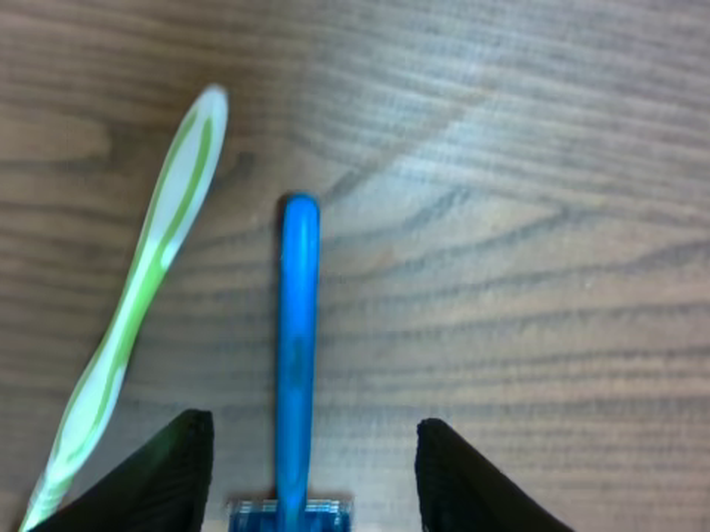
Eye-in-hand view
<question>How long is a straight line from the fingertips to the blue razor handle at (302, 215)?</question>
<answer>About 6.2 centimetres straight-line.</answer>
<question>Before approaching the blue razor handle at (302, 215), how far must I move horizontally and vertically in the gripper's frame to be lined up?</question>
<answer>It's 0.2 centimetres to the left and 2.6 centimetres up in the gripper's frame.</answer>
